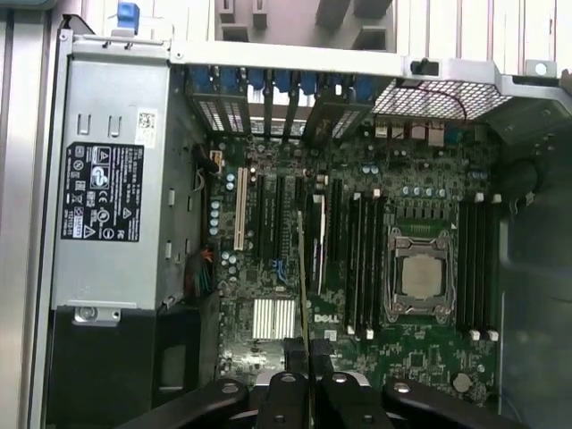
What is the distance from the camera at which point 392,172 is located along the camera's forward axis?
39.1 centimetres

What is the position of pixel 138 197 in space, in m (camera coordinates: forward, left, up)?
(0.232, 0.096, 0.014)

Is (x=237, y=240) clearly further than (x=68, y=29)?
Yes

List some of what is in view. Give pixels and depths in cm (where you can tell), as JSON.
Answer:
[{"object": "CPU socket", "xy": [420, 273], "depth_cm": 38.1}, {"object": "ram", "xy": [302, 277]}]

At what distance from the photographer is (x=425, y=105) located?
12.94 inches

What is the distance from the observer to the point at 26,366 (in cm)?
37.1

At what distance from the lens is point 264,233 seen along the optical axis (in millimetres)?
380

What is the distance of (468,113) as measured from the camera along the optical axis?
0.345 metres

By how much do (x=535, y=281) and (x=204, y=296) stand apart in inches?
12.47

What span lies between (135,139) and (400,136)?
27.0 centimetres

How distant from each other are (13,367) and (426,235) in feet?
1.526

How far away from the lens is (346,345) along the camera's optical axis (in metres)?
0.381

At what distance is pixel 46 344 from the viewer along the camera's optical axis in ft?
0.730

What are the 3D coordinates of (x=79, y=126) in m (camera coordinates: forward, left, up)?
(0.230, 0.134, 0.061)

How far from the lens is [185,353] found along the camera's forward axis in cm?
24.9

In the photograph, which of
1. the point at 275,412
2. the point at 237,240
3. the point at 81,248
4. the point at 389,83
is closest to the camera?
the point at 275,412

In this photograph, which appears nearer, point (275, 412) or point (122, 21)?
point (275, 412)

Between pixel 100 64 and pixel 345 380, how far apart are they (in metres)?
0.241
